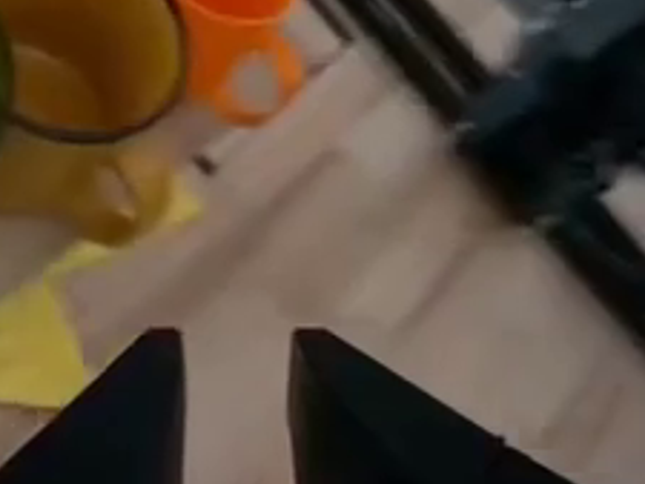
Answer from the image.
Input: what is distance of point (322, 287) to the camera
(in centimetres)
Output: Estimated at 70.8 cm.
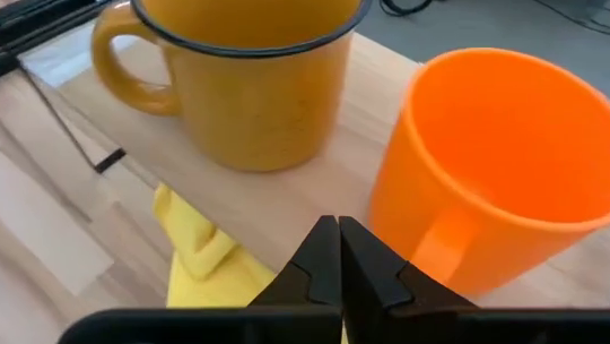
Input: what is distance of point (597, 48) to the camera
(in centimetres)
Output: Estimated at 191.2 cm.
